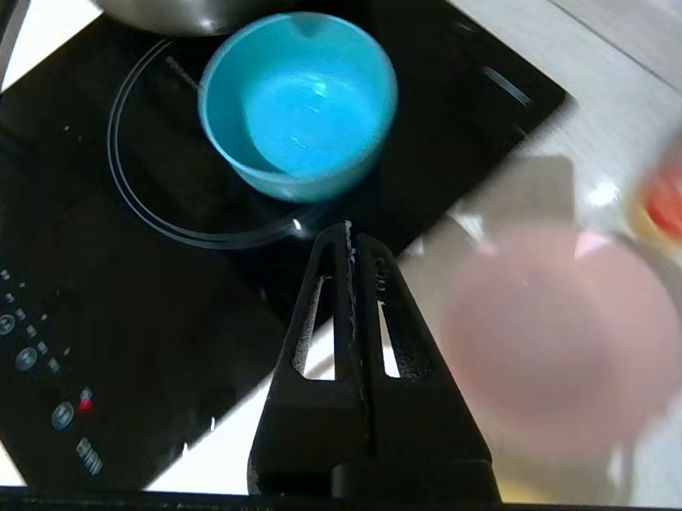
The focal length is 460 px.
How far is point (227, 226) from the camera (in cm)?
31.1
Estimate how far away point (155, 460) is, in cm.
28.2
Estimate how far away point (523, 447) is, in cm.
26.0
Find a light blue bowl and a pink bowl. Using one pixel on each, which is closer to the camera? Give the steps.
Light blue bowl: at (297, 101), depth ≈ 31.2 cm
Pink bowl: at (562, 338), depth ≈ 26.9 cm
Compare the depths: 26.9 < 31.2
Closer: pink bowl
